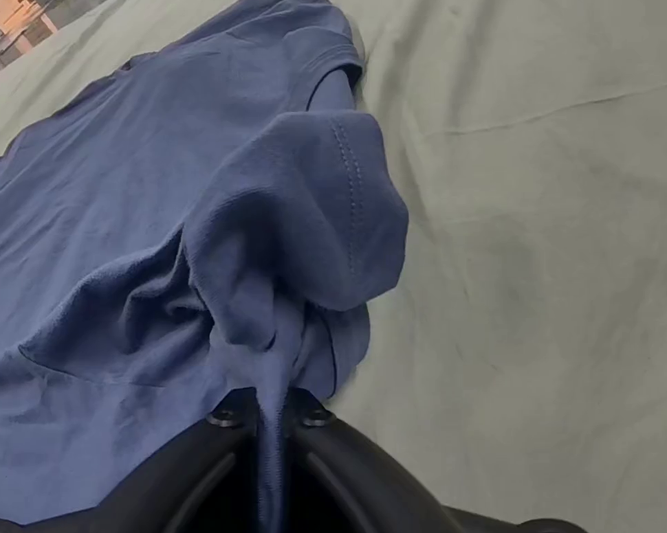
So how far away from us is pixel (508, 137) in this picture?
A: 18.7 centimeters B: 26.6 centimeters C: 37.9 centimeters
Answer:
A
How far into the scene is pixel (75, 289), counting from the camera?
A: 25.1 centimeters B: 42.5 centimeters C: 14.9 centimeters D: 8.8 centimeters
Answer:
C
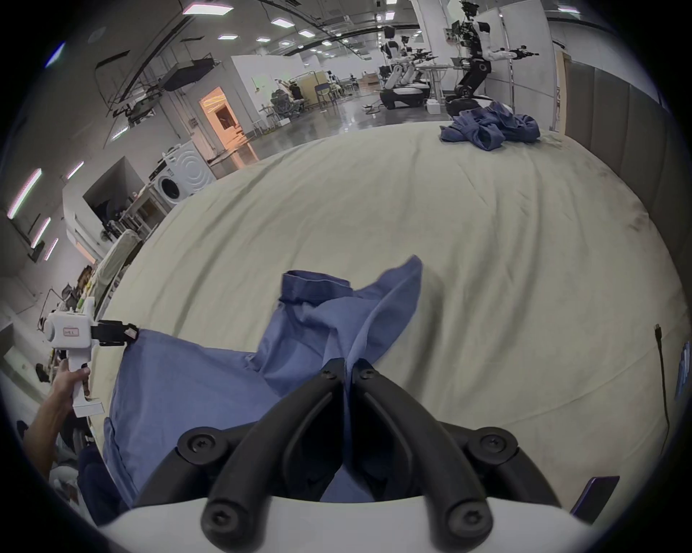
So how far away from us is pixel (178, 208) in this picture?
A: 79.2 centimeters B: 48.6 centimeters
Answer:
A
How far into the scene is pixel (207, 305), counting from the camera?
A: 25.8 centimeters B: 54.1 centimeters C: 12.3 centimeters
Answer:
A
